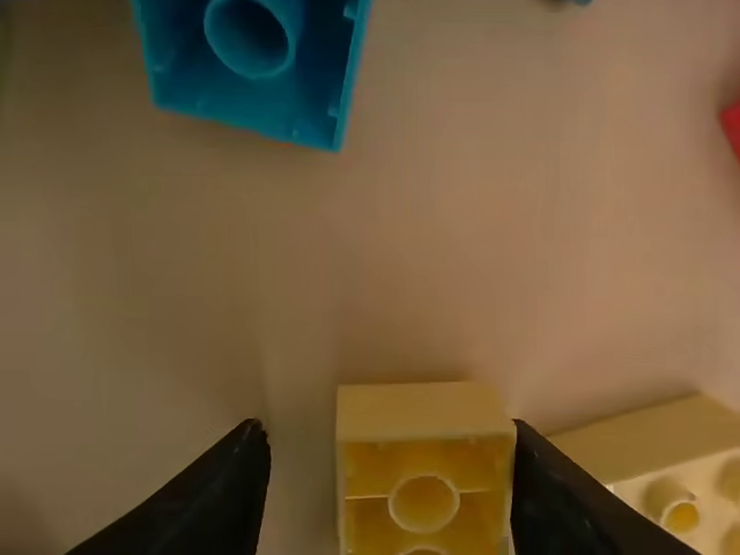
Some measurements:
**Question:** How much reach is still needed along the approach axis to get level with the blue block at (259, 76)? I need it in inches.
**Answer:** 0.2

**Question:** Please estimate the fingertips' distance from the small yellow block at (421, 412). I need it in inches.
**Answer:** 0.5

**Question:** you're the gripper. is the paler yellow block at (653, 441) less than 3 inches from your fingertips? True or false?
**Answer:** True.

